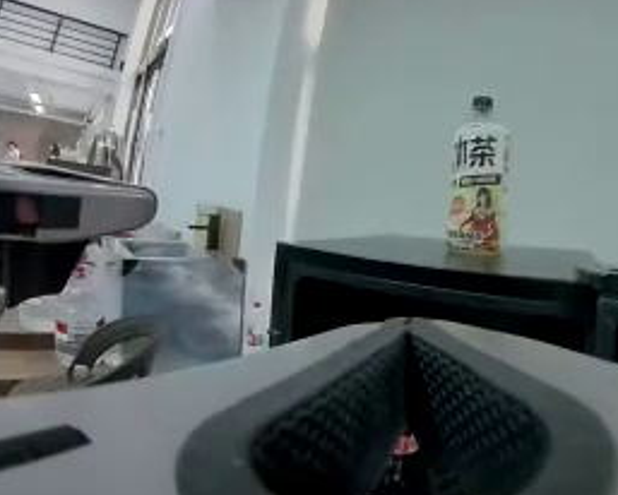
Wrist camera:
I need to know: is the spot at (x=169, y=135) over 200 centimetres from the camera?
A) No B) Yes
B) Yes

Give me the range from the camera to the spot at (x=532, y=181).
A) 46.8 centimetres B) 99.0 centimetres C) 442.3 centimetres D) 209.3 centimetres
B) 99.0 centimetres

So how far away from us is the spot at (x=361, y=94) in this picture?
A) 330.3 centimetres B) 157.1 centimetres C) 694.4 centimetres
B) 157.1 centimetres

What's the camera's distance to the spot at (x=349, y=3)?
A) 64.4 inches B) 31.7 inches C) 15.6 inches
A) 64.4 inches

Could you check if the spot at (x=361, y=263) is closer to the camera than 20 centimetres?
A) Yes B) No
B) No

